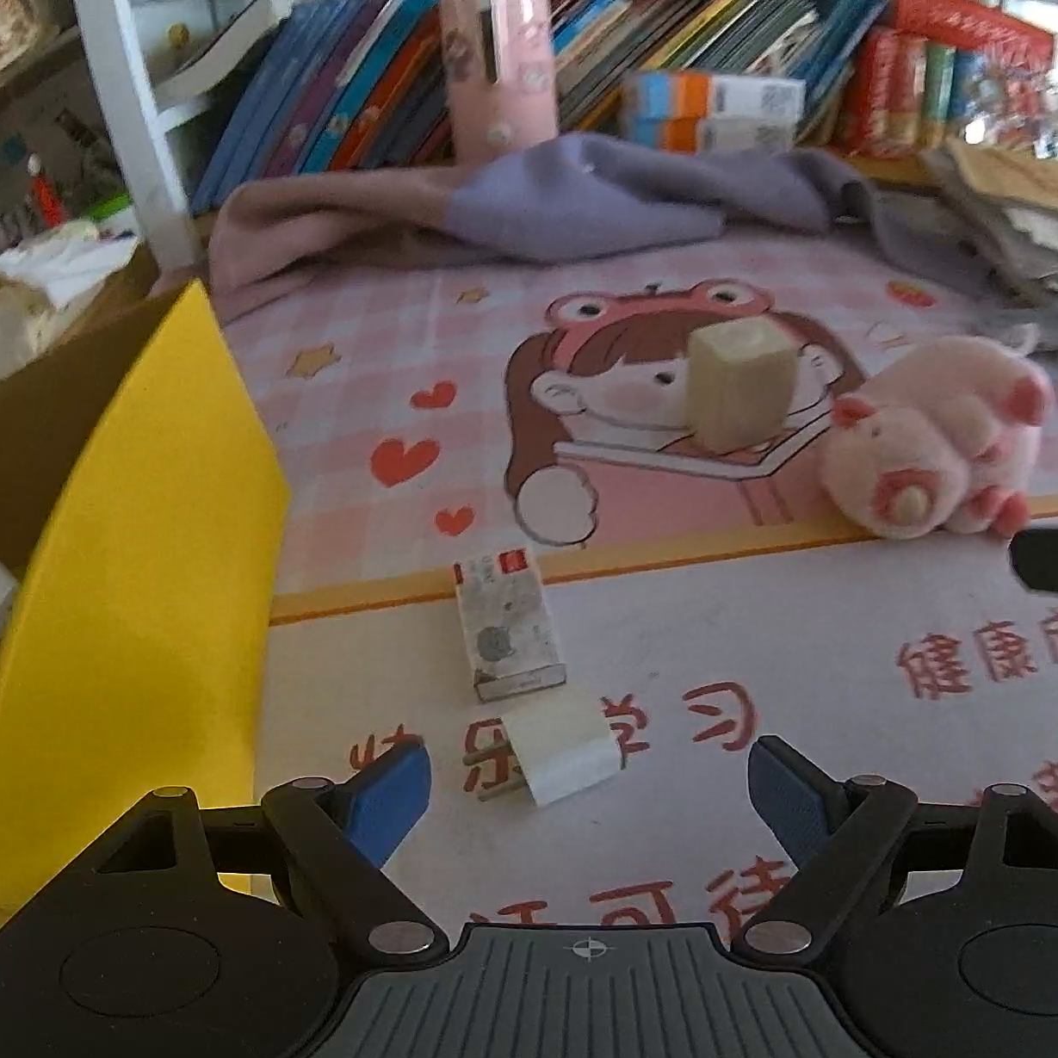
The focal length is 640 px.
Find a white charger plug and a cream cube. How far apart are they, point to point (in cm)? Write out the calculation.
White charger plug: pixel (560, 754), depth: about 17.8 cm
Cream cube: pixel (740, 387), depth: about 25.6 cm
Offset in the image plane: about 15.0 cm
Depth offset = 25.6 - 17.8 = 7.8 cm
Distance = sqrt(offset in the image plane^2 + depth offset^2) = sqrt(15.0^2 + 7.8^2) = 16.9 cm
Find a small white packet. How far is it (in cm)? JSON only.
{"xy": [504, 624], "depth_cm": 21.7}
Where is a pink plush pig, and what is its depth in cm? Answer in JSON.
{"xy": [936, 448], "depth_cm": 21.4}
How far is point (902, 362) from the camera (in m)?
0.235
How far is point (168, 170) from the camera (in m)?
0.360
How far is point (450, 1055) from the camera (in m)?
0.044
